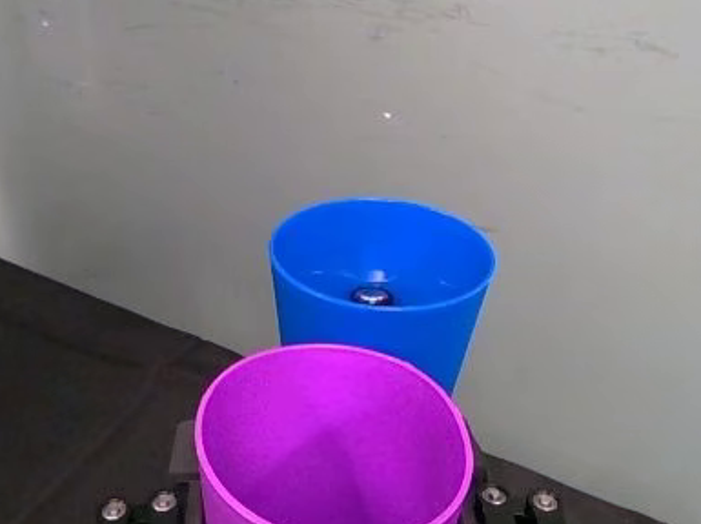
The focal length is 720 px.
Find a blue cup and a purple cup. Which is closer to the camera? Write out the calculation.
Blue cup: pixel (386, 275), depth ≈ 22.8 cm
Purple cup: pixel (334, 452), depth ≈ 16.1 cm
Comparison: 16.1 < 22.8
Closer to the camera: purple cup
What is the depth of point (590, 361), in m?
0.649
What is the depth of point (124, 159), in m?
0.826
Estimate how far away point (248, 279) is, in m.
0.821
